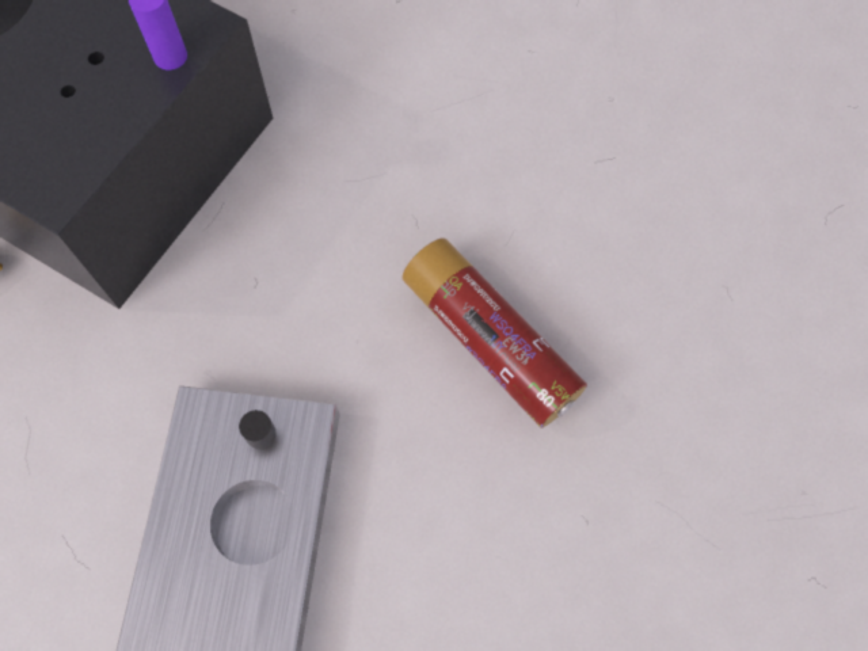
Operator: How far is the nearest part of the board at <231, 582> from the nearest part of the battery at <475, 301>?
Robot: Roughly 4.5 centimetres
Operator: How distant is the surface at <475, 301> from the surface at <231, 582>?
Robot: Roughly 11.5 centimetres
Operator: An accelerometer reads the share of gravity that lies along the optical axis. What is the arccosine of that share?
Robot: Roughly 22°
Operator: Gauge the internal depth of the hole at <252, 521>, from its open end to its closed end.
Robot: Roughly 0.9 centimetres
